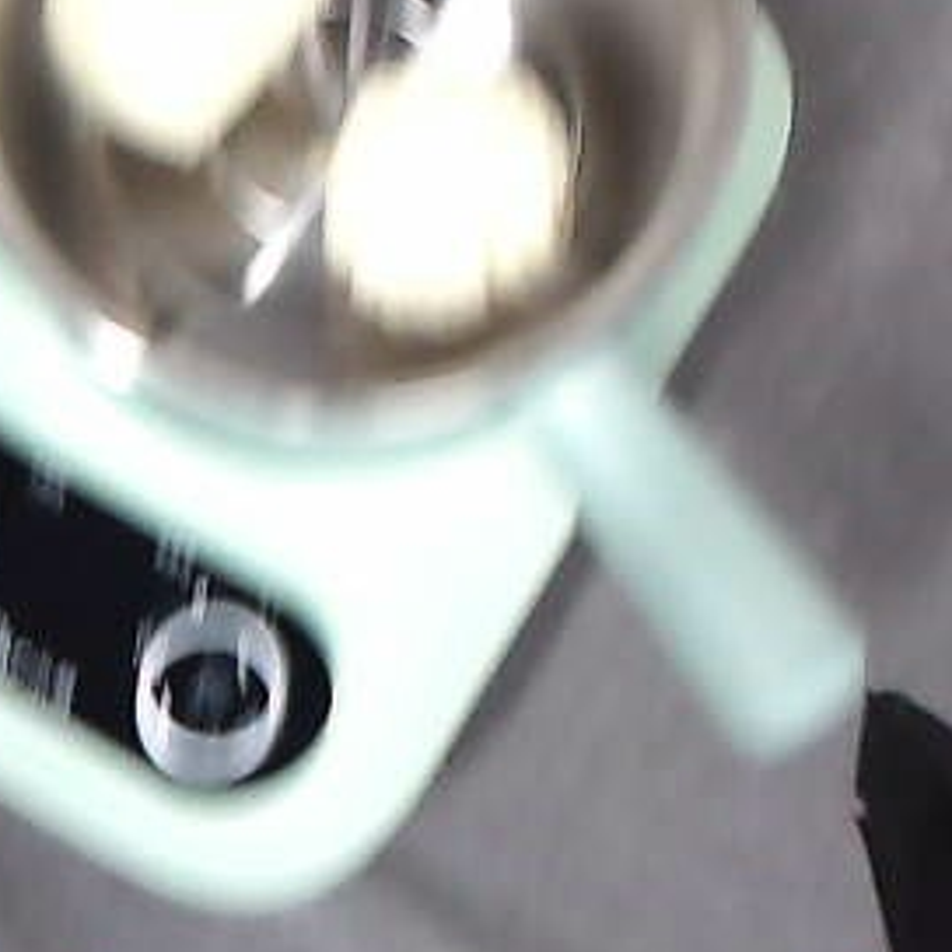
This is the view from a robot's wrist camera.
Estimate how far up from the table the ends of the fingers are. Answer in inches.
11.5 inches
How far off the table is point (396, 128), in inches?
4.6 inches
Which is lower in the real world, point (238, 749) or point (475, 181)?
point (238, 749)
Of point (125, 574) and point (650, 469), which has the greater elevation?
point (650, 469)
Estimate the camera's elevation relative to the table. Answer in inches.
16.4 inches
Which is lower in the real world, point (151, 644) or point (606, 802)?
point (606, 802)
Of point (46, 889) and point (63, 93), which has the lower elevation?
point (46, 889)
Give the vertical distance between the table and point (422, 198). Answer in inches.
4.8 inches
